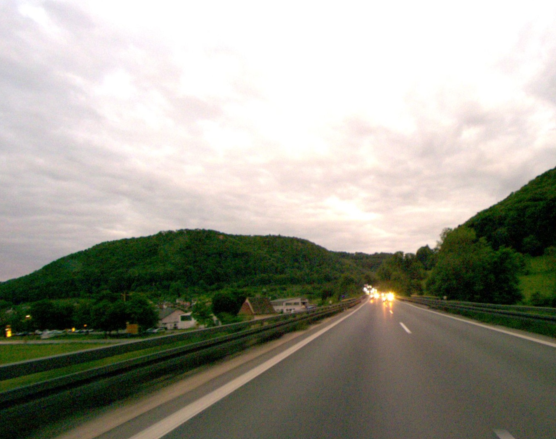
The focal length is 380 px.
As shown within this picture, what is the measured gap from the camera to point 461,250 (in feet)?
199

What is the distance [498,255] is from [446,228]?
13.5 metres

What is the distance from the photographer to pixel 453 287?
2299 inches

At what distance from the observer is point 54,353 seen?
85.0 metres

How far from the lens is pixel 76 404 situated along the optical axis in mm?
5135

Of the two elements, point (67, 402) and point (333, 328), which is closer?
point (67, 402)

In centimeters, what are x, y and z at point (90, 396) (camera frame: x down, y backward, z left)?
(238, -542, 246)

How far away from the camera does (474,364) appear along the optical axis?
7911mm

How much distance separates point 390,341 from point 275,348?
4.36 meters

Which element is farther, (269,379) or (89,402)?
(269,379)

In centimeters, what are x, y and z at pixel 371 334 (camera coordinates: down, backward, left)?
(479, -1520, -392)

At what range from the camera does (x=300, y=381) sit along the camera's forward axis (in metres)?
7.34

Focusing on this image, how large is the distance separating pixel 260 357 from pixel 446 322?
49.7ft

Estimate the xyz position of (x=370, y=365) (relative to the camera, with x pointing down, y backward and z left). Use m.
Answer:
(3.44, -8.41, -2.15)

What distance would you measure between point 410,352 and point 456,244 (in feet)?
180

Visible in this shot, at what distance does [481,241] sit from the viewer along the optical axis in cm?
5712

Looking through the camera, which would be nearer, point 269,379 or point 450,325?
point 269,379

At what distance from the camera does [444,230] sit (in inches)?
2713

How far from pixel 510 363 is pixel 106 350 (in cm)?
8726

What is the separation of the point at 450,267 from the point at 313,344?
2456 inches

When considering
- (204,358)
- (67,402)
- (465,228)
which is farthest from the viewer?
(465,228)

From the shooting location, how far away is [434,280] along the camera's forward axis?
6652 cm

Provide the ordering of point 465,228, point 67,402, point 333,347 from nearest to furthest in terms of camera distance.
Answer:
point 67,402 → point 333,347 → point 465,228
